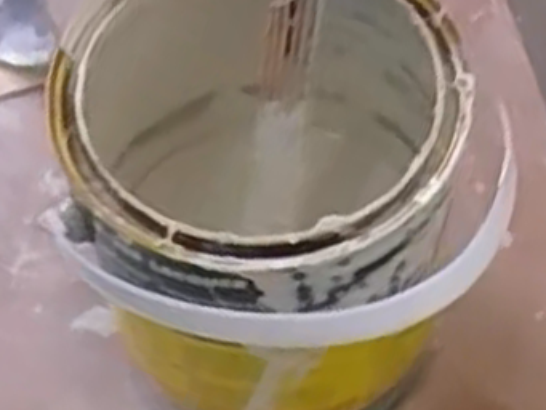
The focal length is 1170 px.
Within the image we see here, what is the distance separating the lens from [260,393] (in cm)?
51.0

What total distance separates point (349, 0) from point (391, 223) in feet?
0.48

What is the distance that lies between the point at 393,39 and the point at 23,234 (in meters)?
0.25

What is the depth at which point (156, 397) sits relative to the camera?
598 millimetres

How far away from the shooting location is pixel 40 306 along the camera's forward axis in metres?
0.63

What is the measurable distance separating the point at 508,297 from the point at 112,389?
0.21 metres

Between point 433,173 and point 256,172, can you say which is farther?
point 256,172

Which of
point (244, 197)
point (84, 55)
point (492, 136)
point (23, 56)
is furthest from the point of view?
point (23, 56)

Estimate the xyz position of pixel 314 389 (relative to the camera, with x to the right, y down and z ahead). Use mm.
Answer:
(18, 81, 514)

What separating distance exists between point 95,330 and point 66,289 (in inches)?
1.24

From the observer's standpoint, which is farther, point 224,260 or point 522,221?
point 522,221

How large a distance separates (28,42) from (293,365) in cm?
33.2

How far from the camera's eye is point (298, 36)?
492 mm

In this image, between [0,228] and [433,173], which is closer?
[433,173]

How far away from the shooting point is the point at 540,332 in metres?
0.61

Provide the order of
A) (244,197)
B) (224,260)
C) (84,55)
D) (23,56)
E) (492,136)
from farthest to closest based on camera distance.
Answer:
(23,56)
(492,136)
(244,197)
(84,55)
(224,260)

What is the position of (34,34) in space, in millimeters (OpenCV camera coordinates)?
(-147, -105, 726)

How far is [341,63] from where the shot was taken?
0.56m

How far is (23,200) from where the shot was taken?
0.67 metres

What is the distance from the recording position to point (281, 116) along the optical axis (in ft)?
1.64

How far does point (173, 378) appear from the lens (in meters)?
0.54

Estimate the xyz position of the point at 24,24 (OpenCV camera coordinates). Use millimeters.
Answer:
(-154, -112, 733)

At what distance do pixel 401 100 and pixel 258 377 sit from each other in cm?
15.0
